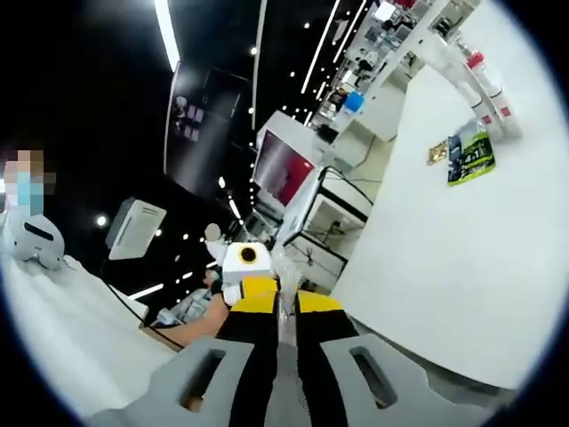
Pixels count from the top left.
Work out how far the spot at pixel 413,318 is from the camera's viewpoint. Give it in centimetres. About 18.5 centimetres.
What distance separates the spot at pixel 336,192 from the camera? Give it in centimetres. About 202.4 centimetres.
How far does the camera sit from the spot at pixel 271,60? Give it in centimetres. About 295.4 centimetres.
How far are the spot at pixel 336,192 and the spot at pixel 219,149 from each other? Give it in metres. About 1.577 metres.
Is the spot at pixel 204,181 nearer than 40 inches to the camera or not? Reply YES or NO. YES.
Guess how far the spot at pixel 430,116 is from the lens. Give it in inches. About 16.3 inches.
